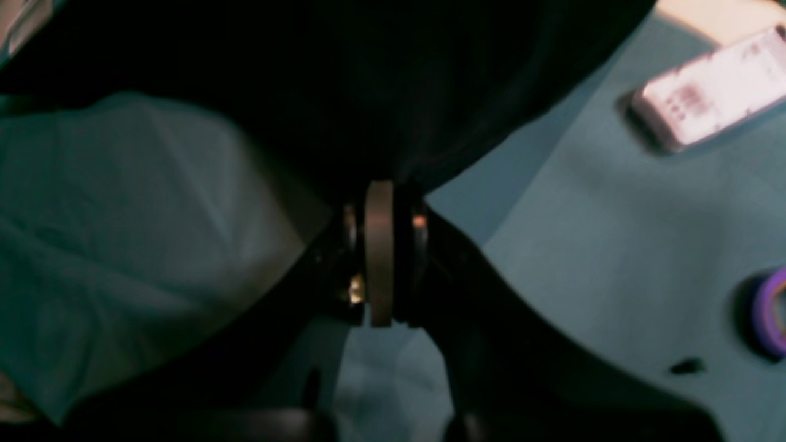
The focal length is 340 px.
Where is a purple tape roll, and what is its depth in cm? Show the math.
Position in the image: (768, 327)
Endpoints: (768, 277), (768, 351)
Size in the image = 351 - 277 = 74 px
True size ≈ 4.1 cm
Depth = focal length · true size / size in the image = 340 · 4.1 / 74 = 18.8 cm
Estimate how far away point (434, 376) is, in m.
0.232
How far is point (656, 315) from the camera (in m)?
0.205
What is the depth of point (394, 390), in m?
0.237
